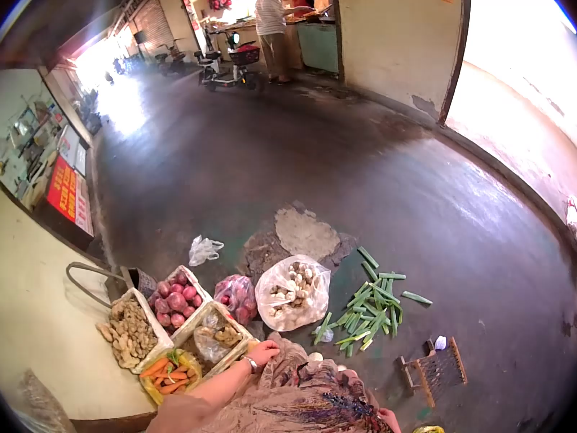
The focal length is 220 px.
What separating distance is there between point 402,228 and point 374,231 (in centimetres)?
20.3

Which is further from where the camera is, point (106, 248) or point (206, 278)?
point (106, 248)

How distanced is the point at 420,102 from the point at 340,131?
2.903 ft

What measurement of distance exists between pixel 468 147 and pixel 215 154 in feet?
8.022

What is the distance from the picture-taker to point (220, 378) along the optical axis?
15.87 inches

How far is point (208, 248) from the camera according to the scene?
1.478 metres

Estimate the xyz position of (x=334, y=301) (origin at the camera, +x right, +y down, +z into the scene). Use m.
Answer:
(0.266, 0.490, 1.202)

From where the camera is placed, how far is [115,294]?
3.597 ft

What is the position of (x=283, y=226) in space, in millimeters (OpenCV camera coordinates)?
(-37, 71, 1521)

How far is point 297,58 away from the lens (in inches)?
87.79

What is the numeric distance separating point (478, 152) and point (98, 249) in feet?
12.262

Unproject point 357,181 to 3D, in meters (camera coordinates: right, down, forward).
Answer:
(0.533, -0.268, 1.637)

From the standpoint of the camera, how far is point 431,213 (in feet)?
4.517

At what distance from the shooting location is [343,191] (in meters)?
1.607

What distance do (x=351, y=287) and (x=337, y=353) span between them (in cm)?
40.8

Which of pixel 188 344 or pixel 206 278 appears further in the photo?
pixel 206 278

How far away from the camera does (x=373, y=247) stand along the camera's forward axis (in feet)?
4.400

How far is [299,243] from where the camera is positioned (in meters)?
1.442

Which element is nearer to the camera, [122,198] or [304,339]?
[304,339]

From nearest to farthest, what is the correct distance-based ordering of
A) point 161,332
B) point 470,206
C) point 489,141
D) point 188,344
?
point 161,332
point 188,344
point 470,206
point 489,141

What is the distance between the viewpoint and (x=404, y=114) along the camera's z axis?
70.07 inches

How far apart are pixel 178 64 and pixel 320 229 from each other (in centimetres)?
516.2

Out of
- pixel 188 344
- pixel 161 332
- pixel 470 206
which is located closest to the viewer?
pixel 161 332
